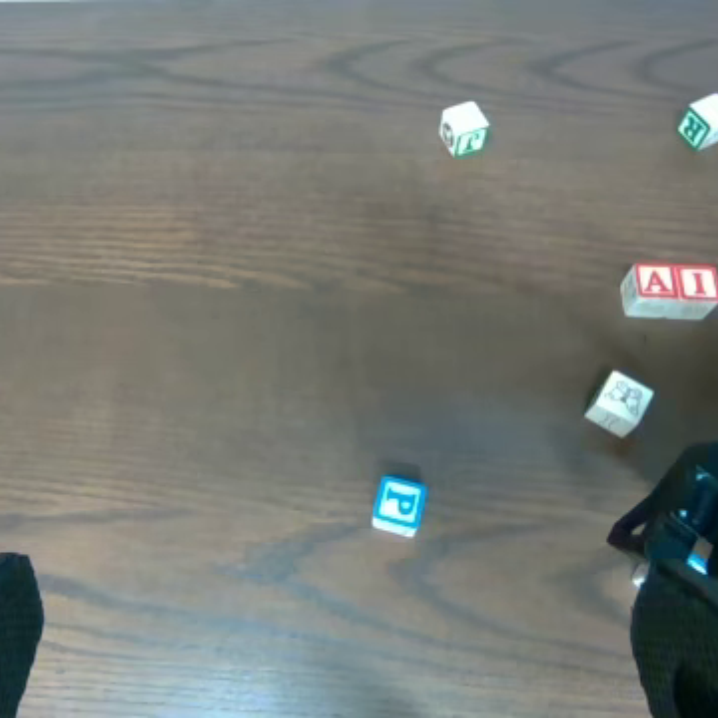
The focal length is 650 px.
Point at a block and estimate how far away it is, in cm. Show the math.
Pixel: (625, 397)
Opposite edges: (606, 427), (633, 380)
Apparent span = √((633 − 606)² + (427 − 380)²) = 54 px
Actual span ≈ 3.7 cm
Depth = focal length × actual span ÷ apparent span = 650 × 3.7 ÷ 54 = 44.5 cm
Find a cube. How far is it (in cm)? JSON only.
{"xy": [713, 116], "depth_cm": 54.0}
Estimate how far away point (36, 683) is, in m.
0.411
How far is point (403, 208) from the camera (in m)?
0.552
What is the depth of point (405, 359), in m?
0.493
